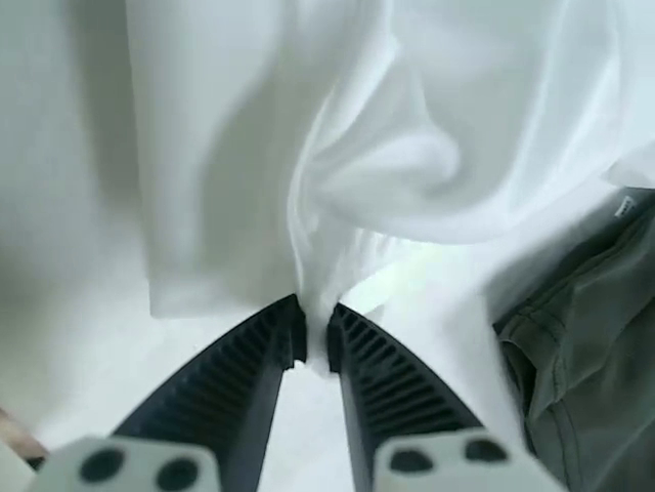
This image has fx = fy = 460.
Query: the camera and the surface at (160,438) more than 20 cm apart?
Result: No.
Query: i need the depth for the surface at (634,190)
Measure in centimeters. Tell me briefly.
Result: Its depth is about 20.2 cm.
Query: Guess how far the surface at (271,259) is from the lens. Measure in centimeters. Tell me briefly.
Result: The surface at (271,259) sits about 14.0 cm away.
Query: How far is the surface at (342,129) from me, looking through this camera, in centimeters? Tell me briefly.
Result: 13.4 cm from the camera.
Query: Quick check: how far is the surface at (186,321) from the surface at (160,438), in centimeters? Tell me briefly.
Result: I'd say 6.0 cm.
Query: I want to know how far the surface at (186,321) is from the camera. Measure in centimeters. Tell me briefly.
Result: That's 13.9 cm.
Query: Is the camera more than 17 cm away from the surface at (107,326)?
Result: No.
